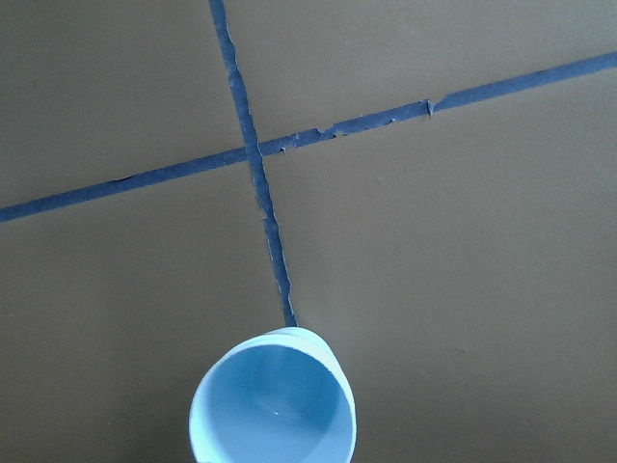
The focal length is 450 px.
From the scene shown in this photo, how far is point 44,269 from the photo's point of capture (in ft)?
1.04

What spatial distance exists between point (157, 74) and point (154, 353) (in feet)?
0.65

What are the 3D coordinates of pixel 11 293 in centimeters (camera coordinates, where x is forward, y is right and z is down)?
(31.8, -21.4, 4.6)

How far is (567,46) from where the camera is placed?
0.30 m

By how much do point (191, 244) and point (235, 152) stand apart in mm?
71

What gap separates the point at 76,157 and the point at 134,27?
0.337ft

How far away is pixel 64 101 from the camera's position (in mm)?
322

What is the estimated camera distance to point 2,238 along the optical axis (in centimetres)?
32.0

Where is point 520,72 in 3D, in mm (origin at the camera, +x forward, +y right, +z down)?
(303, 143, -107)

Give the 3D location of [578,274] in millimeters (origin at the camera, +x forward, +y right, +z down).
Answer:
(296, 179, 29)

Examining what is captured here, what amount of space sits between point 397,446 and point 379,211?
0.16 metres

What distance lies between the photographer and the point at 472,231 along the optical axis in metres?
0.30

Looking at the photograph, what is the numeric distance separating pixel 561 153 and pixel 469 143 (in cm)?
6.2

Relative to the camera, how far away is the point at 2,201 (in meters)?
0.32

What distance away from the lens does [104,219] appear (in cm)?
31.6

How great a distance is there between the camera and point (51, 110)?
322 millimetres

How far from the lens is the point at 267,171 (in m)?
0.31

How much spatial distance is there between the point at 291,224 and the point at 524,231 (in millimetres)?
157
